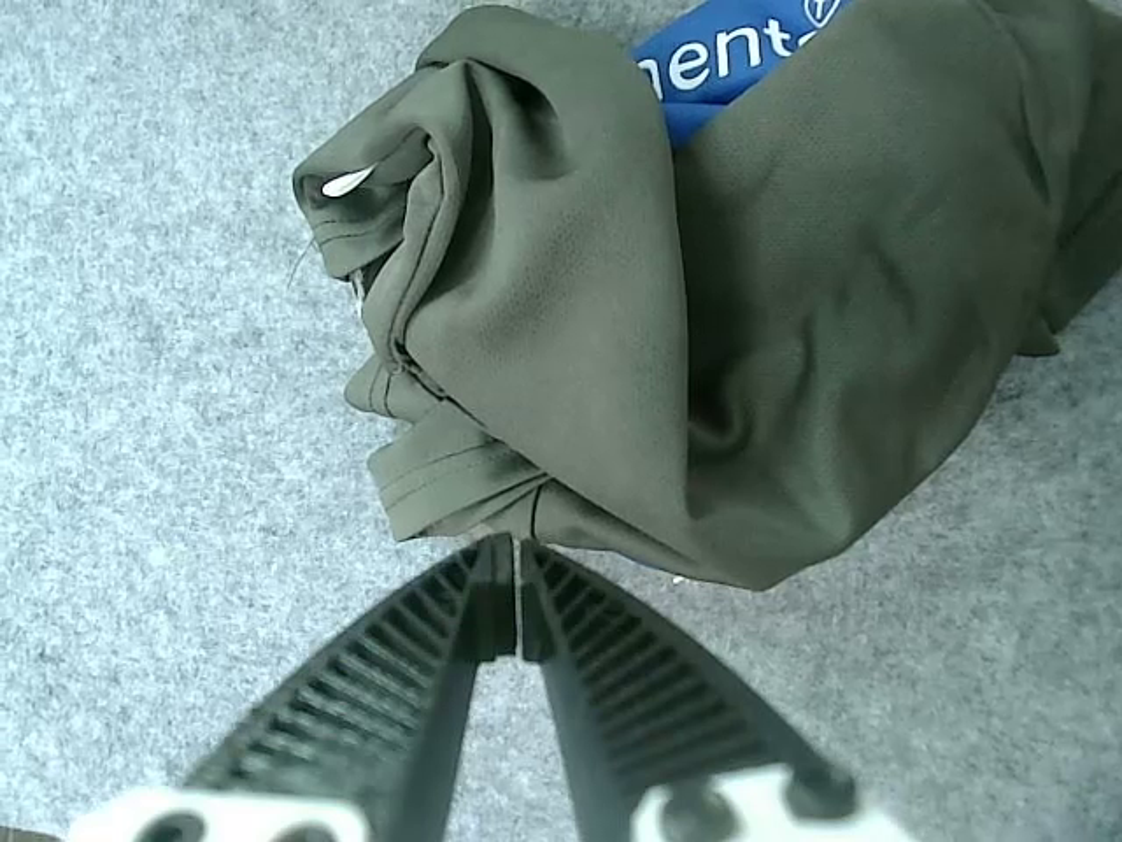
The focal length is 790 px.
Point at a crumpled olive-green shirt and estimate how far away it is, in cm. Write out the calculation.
Position in the image: (754, 316)
Edges: (360, 295), (1094, 295)
Size in the image = 1094 - 360 = 734 px
Real size ≈ 20.8 cm
Distance from the camera = focal length × real size / size in the image = 790 × 20.8 / 734 = 22.4 cm
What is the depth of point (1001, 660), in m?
0.243
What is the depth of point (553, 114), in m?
0.200
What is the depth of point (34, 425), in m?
0.348
